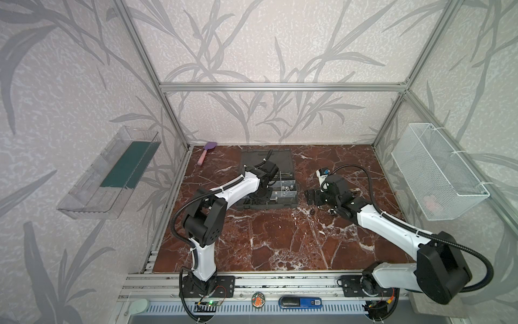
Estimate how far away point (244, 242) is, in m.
0.868
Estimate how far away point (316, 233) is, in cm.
89.3
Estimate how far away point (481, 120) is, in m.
0.651
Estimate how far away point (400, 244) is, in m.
0.494
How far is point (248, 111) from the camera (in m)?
1.100
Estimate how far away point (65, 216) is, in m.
0.548
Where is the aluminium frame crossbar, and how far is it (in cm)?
(368, 87), 96.4 cm
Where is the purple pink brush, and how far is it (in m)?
(210, 144), 1.255 m
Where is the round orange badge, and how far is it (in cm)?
(258, 299), 72.2 cm
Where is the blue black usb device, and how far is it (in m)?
(287, 301), 0.673 m
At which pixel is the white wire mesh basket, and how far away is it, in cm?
(449, 193), 62.1 cm
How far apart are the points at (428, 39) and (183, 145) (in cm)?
133.5
